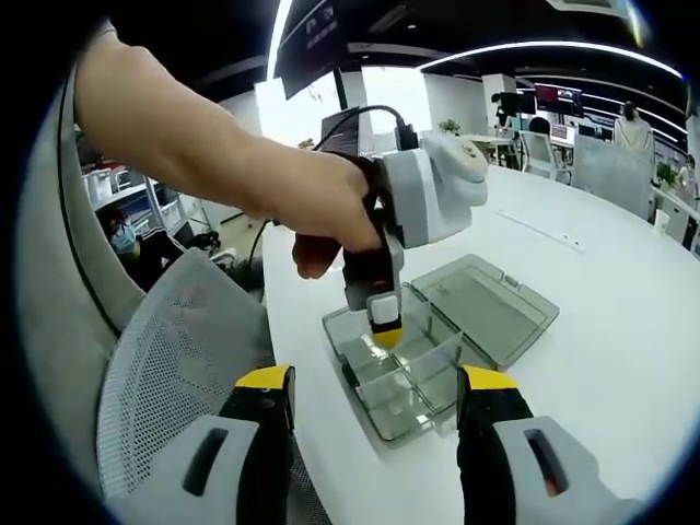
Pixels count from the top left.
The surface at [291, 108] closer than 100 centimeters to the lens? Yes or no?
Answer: No.
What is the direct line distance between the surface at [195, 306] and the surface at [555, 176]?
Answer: 2467 millimeters.
